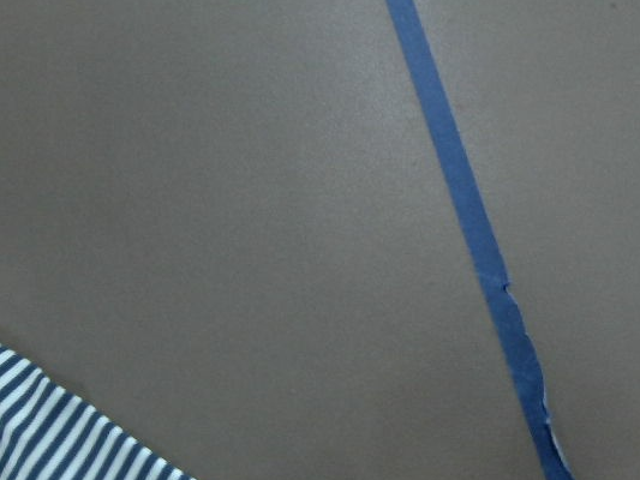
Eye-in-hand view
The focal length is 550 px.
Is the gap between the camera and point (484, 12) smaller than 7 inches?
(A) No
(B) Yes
(A) No

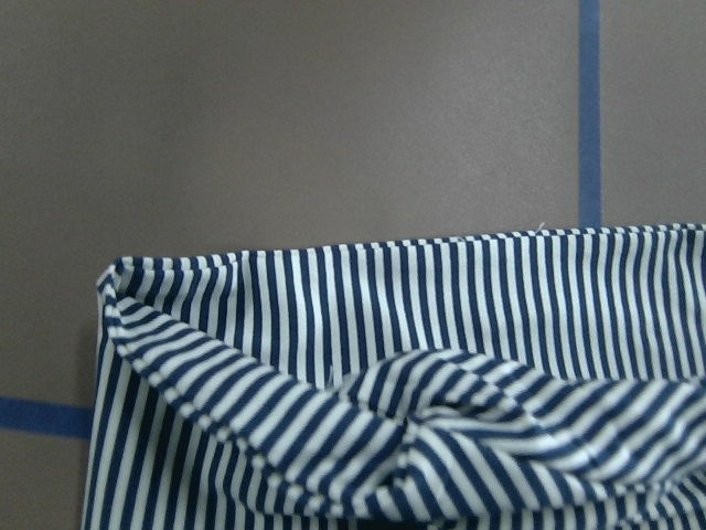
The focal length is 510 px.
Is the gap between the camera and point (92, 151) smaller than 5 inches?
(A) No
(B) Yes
(A) No

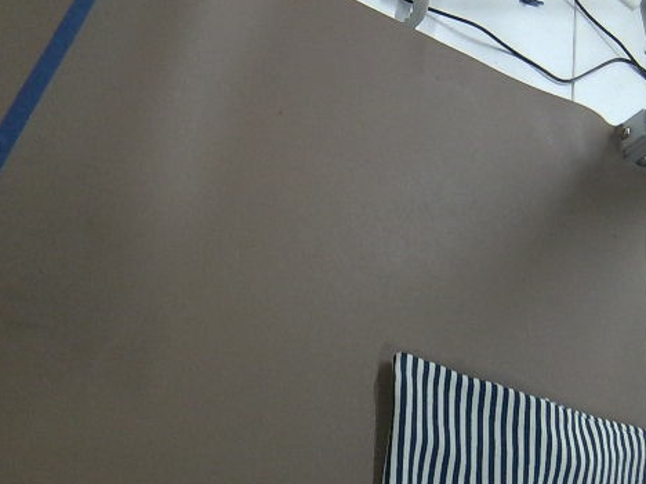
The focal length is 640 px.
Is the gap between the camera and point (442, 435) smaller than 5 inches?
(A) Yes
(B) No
(B) No

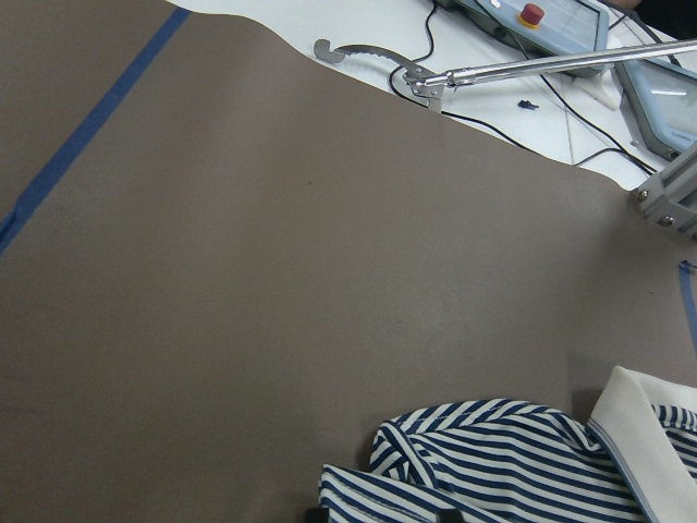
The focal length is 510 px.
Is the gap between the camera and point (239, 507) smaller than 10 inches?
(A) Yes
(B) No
(A) Yes

